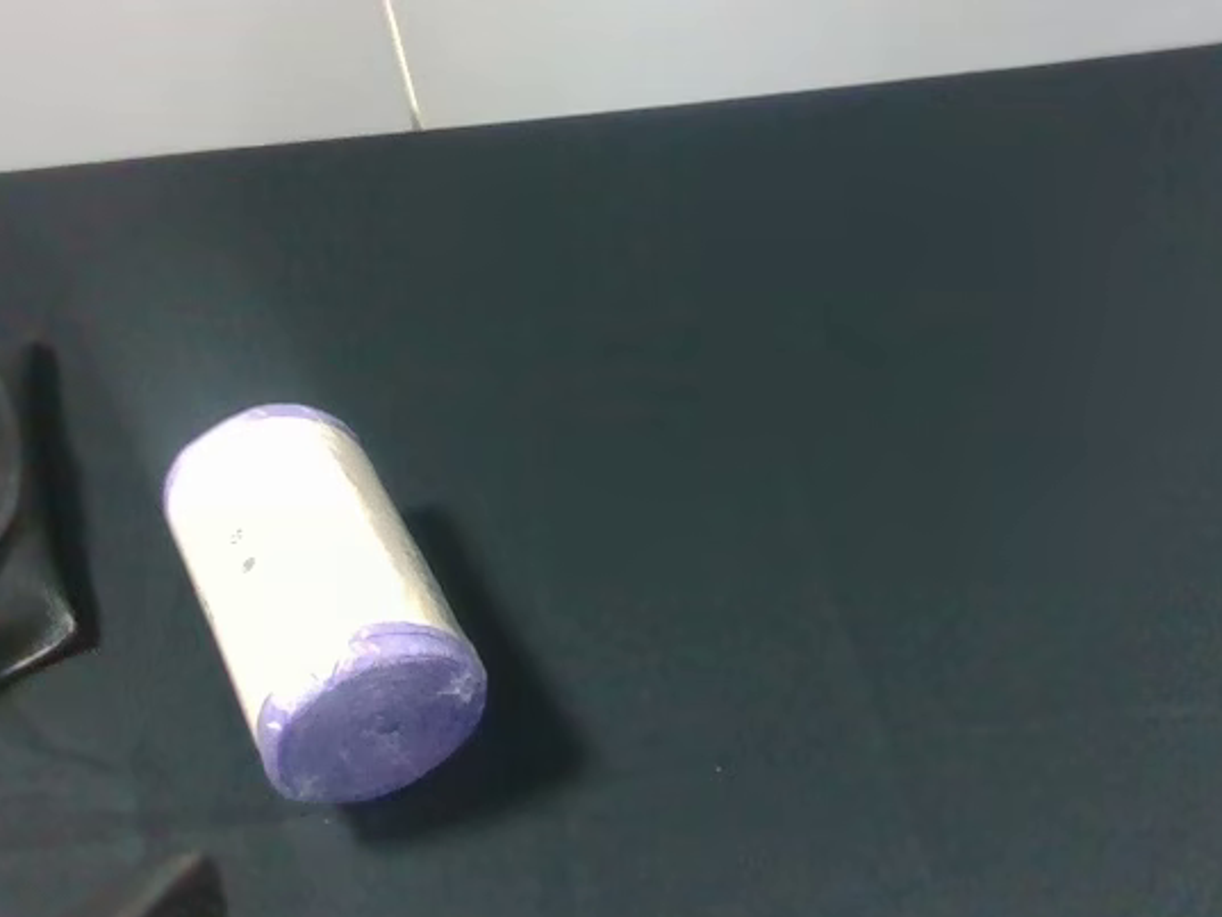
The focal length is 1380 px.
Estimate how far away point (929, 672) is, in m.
0.436
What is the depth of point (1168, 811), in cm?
40.2
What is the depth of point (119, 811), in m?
0.422
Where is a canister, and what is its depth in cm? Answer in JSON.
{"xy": [317, 601], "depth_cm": 39.3}
